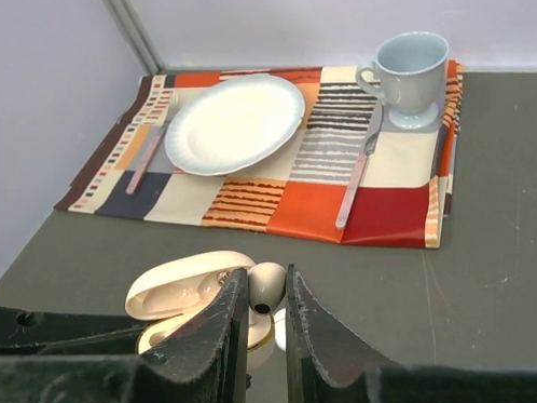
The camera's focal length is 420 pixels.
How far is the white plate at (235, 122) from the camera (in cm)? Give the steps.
Real span ≈ 20.9 cm
Edges: (170, 162), (297, 89)
Apparent span = √((297 - 170)² + (162 - 89)²) = 146 px
Depth = focal length × real span / apparent span = 420 × 20.9 / 146 = 60.1 cm
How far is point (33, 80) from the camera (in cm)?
64.1
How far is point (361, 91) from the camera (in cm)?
62.7
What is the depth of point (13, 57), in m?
0.610
